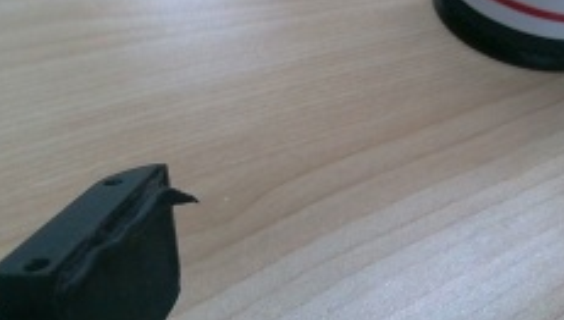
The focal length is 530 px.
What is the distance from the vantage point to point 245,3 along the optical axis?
229 mm

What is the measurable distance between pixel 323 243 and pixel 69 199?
0.253 feet

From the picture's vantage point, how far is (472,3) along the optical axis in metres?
0.201

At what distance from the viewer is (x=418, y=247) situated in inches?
5.94

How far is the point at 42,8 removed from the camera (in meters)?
0.228

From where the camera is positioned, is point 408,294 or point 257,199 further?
point 257,199

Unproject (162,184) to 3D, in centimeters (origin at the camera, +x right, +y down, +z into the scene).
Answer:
(-2.1, 0.5, 9.9)

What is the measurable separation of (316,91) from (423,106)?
0.039 m

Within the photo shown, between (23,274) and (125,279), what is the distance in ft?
0.055

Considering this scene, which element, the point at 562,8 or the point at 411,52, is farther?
the point at 411,52

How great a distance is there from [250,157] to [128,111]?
0.153 ft

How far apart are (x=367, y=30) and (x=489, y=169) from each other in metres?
0.081

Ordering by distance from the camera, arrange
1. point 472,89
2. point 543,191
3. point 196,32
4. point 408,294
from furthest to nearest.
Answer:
point 196,32 → point 472,89 → point 543,191 → point 408,294

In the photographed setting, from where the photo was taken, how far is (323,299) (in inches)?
5.59

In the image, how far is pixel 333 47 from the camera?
210 mm

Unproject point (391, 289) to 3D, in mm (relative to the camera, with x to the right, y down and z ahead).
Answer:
(31, 36, 143)

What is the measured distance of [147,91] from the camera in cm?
19.6

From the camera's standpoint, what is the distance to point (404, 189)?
16.5cm

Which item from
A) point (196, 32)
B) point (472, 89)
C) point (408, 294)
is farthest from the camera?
point (196, 32)

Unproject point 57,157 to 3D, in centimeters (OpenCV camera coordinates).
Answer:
(-7.0, 0.0, 17.7)

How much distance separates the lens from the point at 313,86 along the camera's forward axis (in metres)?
0.196

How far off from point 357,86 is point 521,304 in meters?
0.096
